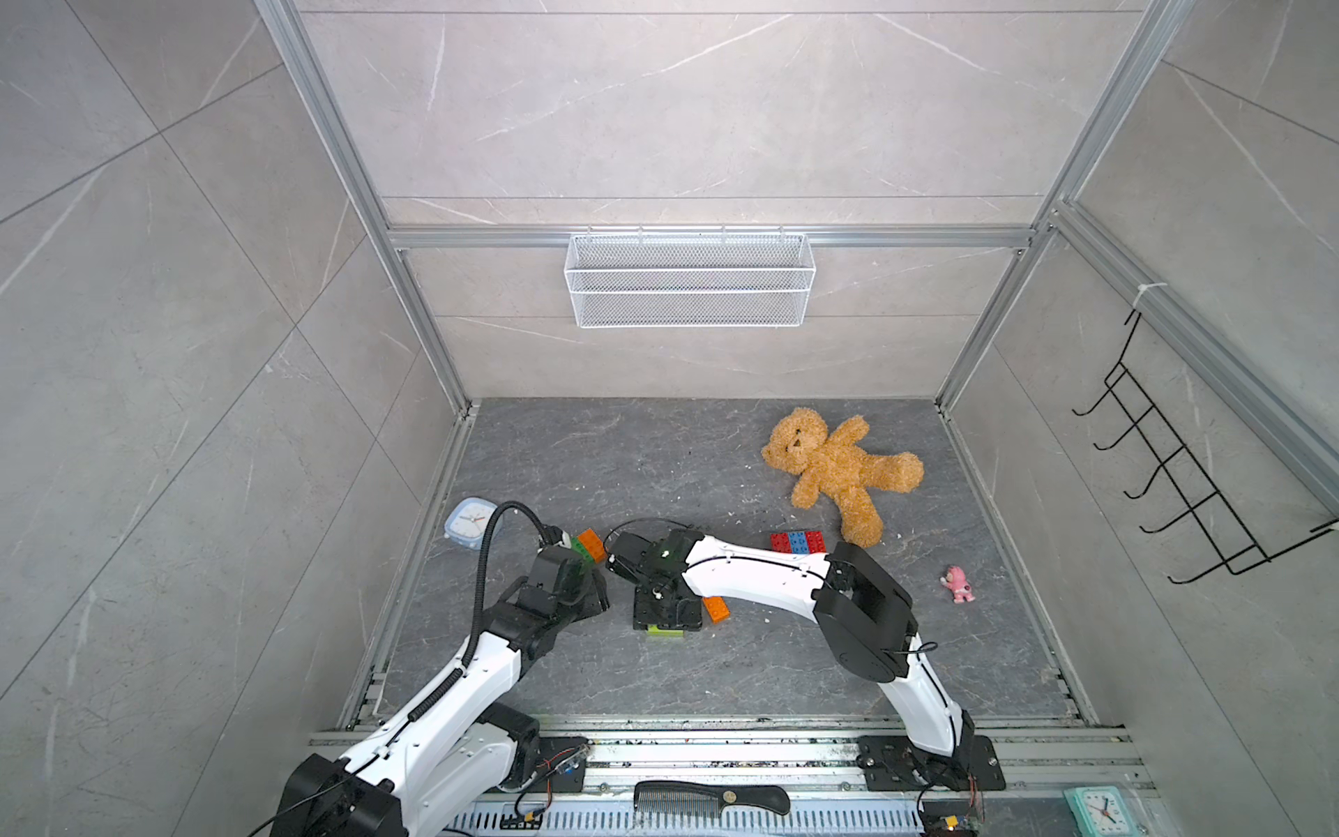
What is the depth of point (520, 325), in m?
1.10
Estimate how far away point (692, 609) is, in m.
0.80
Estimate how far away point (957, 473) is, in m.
1.11
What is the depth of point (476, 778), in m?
0.57
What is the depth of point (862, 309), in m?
1.07
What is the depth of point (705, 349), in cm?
115.2
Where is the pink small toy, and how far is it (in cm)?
(954, 577), 91.6 cm
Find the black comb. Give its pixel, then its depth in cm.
(651, 794), 72.7 cm
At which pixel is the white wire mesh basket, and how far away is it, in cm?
(759, 286), 90.0 cm
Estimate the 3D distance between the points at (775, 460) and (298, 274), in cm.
87.4
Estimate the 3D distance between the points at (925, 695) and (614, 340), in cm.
87.9
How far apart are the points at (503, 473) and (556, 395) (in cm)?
25.3
